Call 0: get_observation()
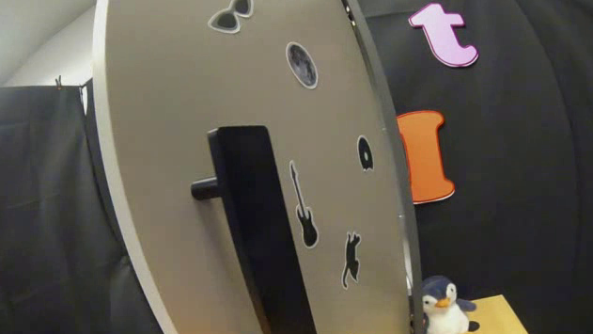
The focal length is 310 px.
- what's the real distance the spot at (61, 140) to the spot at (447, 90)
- About 1545mm apart.
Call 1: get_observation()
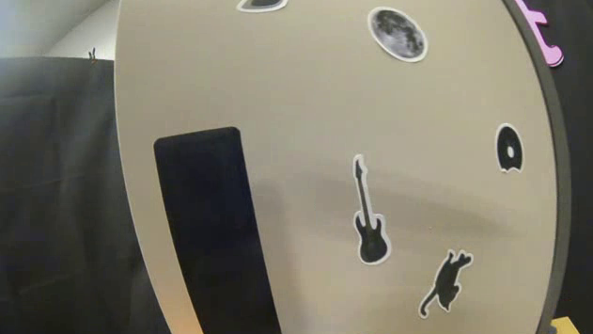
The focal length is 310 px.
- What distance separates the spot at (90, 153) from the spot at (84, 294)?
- Estimated: 533mm.
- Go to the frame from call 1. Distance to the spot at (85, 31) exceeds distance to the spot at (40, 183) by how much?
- That's about 723mm.
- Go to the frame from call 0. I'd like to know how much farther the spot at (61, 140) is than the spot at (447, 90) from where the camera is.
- Around 156mm deeper.
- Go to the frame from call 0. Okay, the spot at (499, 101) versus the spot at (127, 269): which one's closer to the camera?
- The spot at (499, 101).
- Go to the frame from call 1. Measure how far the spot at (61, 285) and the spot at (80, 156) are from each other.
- Estimated: 483mm.
